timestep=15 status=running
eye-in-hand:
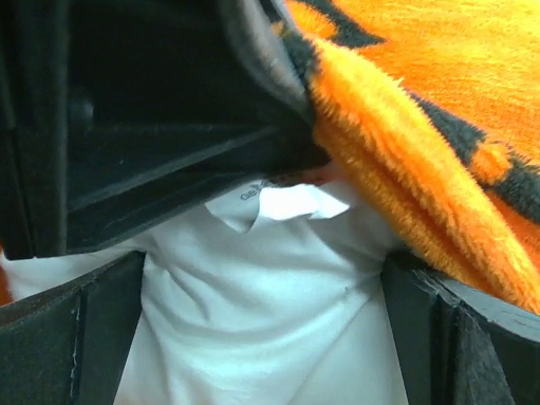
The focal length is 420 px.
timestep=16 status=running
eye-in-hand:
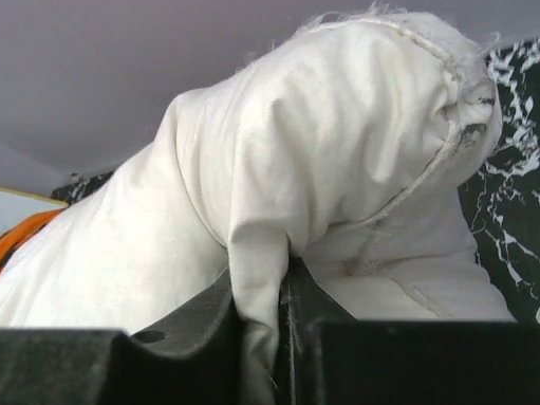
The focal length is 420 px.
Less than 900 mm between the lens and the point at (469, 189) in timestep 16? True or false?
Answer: True
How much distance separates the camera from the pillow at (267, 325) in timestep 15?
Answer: 125 mm
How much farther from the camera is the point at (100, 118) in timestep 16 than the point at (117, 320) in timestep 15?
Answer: 581 mm
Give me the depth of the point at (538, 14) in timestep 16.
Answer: 403 mm
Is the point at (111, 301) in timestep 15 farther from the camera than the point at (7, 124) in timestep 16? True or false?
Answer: False
